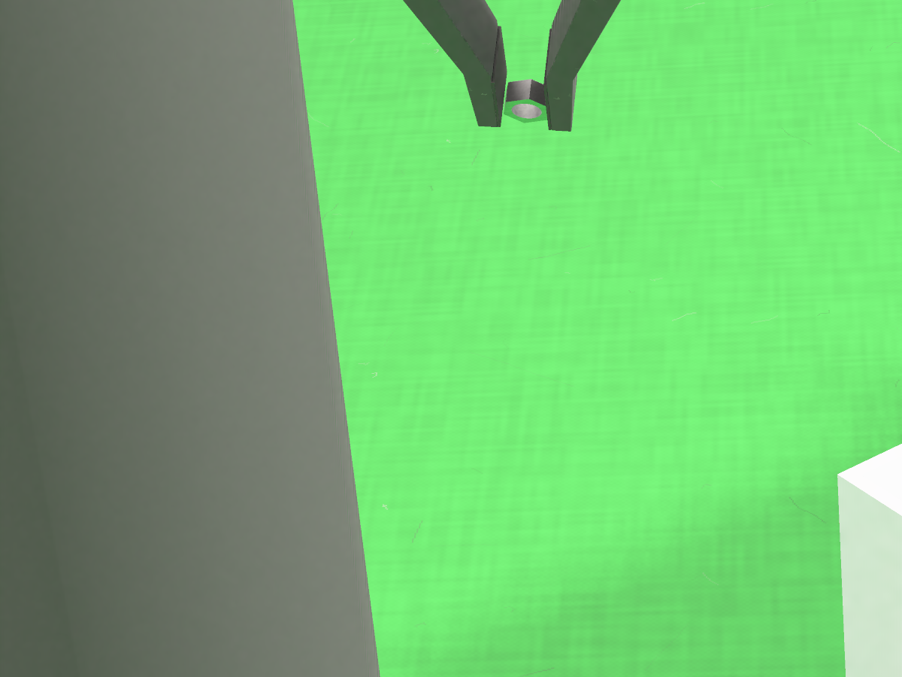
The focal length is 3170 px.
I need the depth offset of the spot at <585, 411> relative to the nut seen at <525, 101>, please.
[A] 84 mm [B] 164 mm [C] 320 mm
[C] 320 mm

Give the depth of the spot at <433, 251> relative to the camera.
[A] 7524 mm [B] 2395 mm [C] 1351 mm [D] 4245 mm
[C] 1351 mm

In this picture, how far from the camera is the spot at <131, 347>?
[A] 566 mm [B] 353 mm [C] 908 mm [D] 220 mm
[B] 353 mm

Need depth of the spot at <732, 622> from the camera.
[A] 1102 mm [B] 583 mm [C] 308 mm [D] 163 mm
[A] 1102 mm

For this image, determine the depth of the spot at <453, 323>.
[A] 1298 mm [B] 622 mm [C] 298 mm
[A] 1298 mm

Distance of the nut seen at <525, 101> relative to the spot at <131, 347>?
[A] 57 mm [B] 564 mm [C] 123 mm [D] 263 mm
[B] 564 mm

